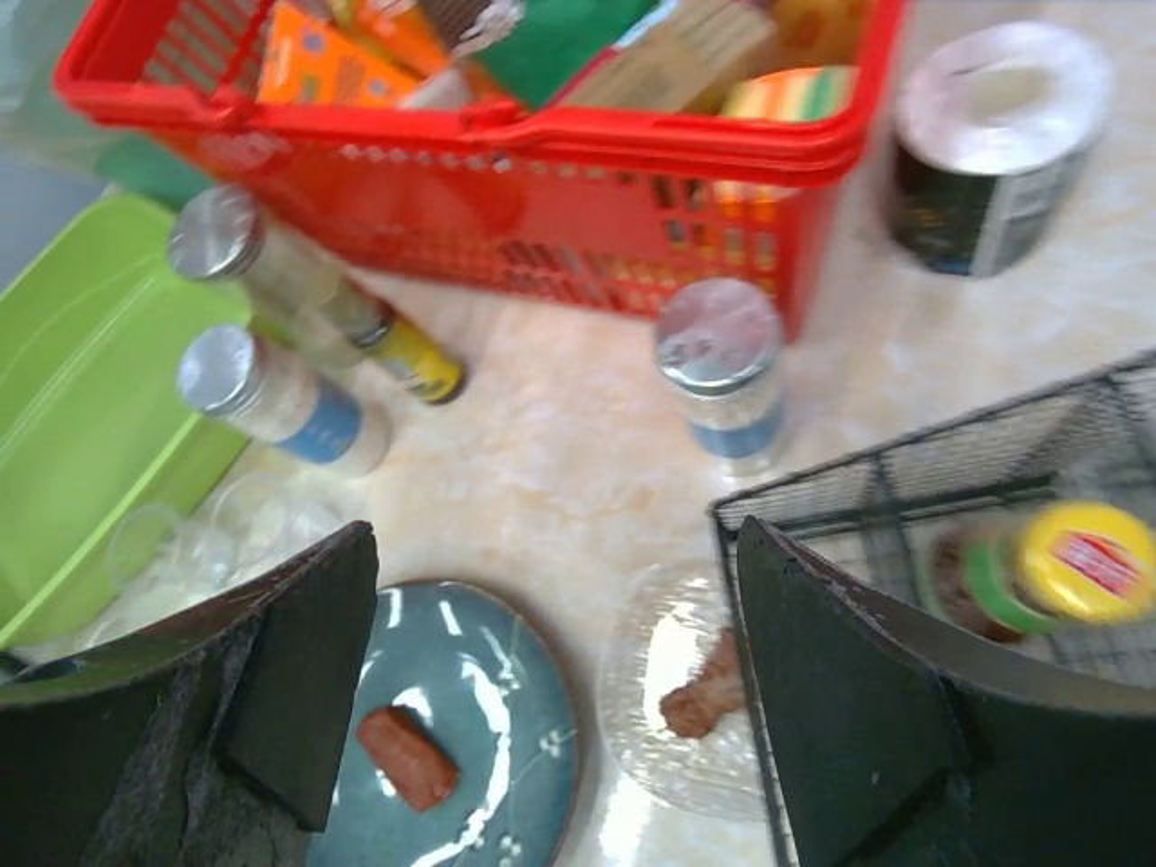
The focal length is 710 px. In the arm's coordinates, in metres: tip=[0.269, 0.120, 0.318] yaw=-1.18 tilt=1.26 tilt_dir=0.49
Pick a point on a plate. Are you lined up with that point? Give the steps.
Plate: at (452, 654)
Going straight down, the gripper lands at: (716, 649)
Error right in the picture ≈ -0.170 m
Error up in the picture ≈ 0.001 m
Picture right, in the arm's axes = (cos(yaw), sin(yaw)) = (cos(-1.18), sin(-1.18)) = (0.381, -0.925)
Picture up, in the arm's axes = (-sin(yaw), cos(yaw)) = (0.925, 0.381)
Move = error right × picture right + error up × picture up = -0.170 × (0.381, -0.925) + 0.001 × (0.925, 0.381) = (-0.064, 0.158) m
New position = tip + move = (0.269, 0.120) + (-0.064, 0.158) = (0.205, 0.278) m
Length of the move = √((-0.064)² + 0.158²) = 0.170 m
Lined up (within 0.02 m)? 0.170 ≥ 0.02, so no
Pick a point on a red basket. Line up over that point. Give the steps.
Red basket: at (575, 206)
Going straight down, the gripper lands at: (716, 649)
Error right in the picture ≈ -0.038 m
Error up in the picture ≈ 0.202 m
Picture right, in the arm's axes = (cos(yaw), sin(yaw)) = (cos(-1.18), sin(-1.18)) = (0.381, -0.925)
Picture up, in the arm's axes = (-sin(yaw), cos(yaw)) = (0.925, 0.381)
Move = error right × picture right + error up × picture up = -0.038 × (0.381, -0.925) + 0.202 × (0.925, 0.381) = (0.172, 0.112) m
New position = tip + move = (0.269, 0.120) + (0.172, 0.112) = (0.441, 0.232) m
Length of the move = √(0.172² + 0.112²) = 0.205 m
Already lined up (within 0.02 m)? 0.205 ≥ 0.02, so no
